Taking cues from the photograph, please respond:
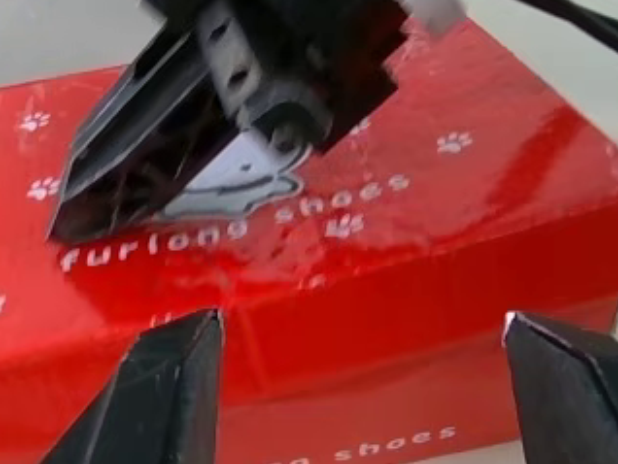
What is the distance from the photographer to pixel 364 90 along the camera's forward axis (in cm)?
18.0

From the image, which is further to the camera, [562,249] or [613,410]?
[562,249]

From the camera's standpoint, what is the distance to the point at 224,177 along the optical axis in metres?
0.208

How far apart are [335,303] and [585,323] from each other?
0.244 ft

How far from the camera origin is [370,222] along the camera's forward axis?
0.191m

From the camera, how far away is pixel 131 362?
7.9cm

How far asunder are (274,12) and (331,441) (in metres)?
0.114

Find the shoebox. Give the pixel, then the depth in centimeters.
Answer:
(325, 278), 17.7 centimeters

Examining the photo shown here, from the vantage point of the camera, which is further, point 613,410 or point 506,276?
point 506,276

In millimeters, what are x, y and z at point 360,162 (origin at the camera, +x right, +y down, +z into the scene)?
(14, -19, 214)

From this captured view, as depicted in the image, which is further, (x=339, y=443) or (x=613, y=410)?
(x=339, y=443)

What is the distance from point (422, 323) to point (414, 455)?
0.056 m

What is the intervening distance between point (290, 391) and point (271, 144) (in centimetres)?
6.2

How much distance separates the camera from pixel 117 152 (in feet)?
0.629

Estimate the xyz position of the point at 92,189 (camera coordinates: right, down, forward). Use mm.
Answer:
(-55, -10, 194)

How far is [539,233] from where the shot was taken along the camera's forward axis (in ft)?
0.599

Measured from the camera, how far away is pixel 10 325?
0.181 m

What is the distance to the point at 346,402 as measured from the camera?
0.201m
